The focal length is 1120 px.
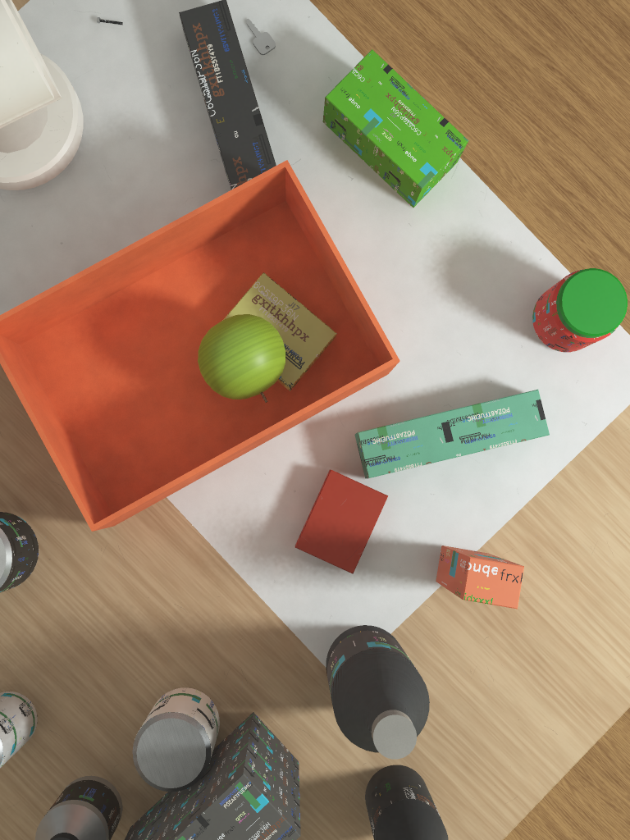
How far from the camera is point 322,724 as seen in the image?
1064 millimetres

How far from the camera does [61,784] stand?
3.463ft

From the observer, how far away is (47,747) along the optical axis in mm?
1057

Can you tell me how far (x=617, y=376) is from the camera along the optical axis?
3.569 feet

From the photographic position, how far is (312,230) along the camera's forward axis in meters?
1.018

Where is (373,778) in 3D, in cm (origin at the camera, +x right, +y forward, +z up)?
(5.5, 105.1, -33.6)

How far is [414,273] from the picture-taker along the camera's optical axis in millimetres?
1089

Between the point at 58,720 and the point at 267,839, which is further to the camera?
the point at 58,720

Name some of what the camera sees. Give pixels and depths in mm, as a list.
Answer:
- bottle (376, 691): 838 mm
- box (393, 128): 1023 mm

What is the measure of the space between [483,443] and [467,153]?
108.5cm

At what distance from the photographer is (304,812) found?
1.059 m

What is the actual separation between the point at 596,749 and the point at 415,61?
49.13 inches

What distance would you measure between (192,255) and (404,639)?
0.421 meters

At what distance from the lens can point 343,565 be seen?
1.040 metres

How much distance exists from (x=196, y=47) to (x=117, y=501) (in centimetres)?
43.4

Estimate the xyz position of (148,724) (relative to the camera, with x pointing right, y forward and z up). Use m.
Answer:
(-0.140, 0.942, -0.256)

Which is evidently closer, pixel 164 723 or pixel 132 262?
pixel 164 723

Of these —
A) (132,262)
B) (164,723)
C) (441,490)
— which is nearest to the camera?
(164,723)
